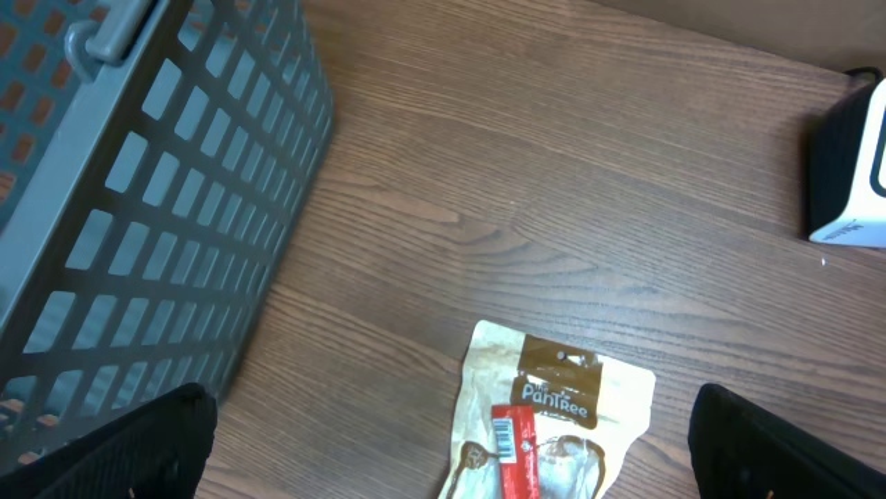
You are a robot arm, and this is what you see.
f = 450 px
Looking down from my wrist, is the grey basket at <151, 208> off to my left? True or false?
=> true
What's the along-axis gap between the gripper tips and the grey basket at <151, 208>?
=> It's 12.8 centimetres.
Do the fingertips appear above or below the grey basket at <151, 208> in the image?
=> The fingertips appear below the grey basket at <151, 208> in the image.
